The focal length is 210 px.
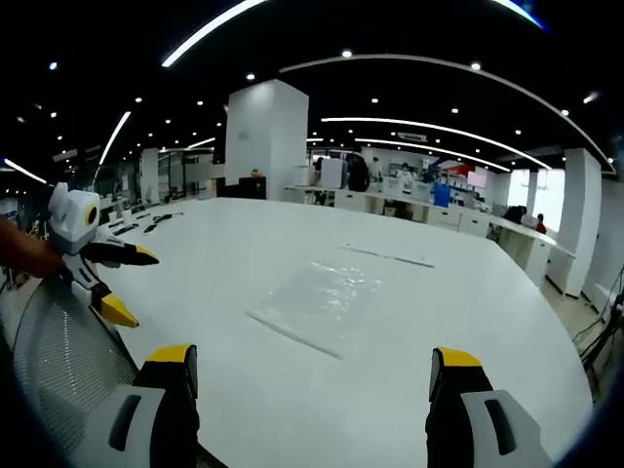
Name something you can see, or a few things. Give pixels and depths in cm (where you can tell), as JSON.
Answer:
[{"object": "clear zip bag", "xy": [317, 301]}, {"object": "white table", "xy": [468, 322], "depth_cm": 29.0}]

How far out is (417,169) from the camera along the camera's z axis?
213.12 inches

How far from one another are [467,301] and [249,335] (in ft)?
1.452

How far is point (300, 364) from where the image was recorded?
0.763ft

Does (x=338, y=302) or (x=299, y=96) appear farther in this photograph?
(x=299, y=96)

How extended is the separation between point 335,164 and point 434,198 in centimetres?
137.4

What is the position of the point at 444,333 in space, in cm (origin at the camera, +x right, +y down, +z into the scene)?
(21.8, 13.6, 27.2)

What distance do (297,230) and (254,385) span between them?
24.58 inches

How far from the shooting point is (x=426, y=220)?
2.270 m

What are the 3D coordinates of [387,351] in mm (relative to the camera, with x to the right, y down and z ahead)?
(105, 140, 252)

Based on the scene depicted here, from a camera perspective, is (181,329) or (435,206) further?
(435,206)

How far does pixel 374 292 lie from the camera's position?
0.397m

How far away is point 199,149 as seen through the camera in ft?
18.398

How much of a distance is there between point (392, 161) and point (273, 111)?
438.4 centimetres

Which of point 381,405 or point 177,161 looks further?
point 177,161

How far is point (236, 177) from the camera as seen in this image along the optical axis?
3.147 metres

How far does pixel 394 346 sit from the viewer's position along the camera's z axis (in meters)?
0.259

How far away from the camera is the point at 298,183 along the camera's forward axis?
299.8cm
